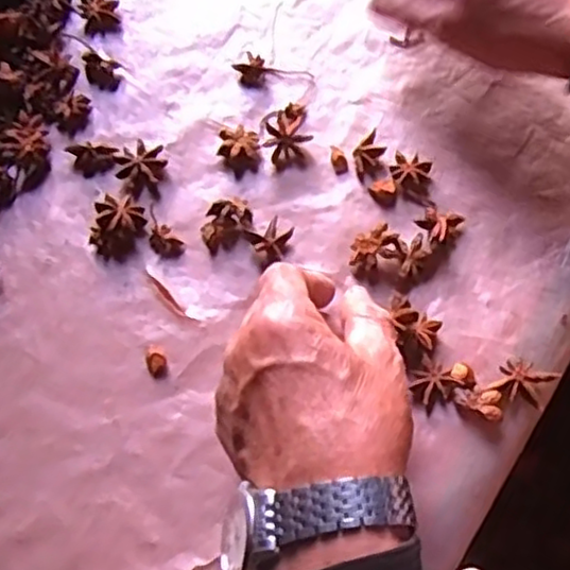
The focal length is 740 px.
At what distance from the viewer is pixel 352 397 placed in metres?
0.293

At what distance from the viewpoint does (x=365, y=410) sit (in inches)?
11.44

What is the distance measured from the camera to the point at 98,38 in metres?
0.486

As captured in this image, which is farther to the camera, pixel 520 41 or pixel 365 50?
pixel 365 50

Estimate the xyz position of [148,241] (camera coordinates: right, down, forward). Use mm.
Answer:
(-76, -24, 425)

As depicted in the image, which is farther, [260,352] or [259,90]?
[259,90]

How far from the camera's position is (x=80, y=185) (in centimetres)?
44.3

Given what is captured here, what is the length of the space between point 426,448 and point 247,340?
0.114m

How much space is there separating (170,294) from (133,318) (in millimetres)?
23

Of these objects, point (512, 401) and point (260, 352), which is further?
point (512, 401)

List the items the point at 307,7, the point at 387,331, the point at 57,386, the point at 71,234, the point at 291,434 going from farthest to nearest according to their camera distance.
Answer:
the point at 307,7, the point at 71,234, the point at 57,386, the point at 387,331, the point at 291,434

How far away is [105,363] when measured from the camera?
1.287 ft

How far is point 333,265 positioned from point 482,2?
0.154m

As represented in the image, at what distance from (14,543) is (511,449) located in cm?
24.3

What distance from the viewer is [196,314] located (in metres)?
0.399

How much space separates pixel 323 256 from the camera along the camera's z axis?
0.411 metres

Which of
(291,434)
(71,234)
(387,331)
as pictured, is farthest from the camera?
(71,234)

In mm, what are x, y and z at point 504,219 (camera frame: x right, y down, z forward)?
(124, -37, 414)

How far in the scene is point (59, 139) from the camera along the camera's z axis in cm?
45.6

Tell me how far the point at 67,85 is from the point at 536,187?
0.953ft

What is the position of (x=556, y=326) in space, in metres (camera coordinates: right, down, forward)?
(0.144, 0.022, 0.384)

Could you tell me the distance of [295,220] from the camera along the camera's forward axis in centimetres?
42.3

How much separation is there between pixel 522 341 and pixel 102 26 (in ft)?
1.073
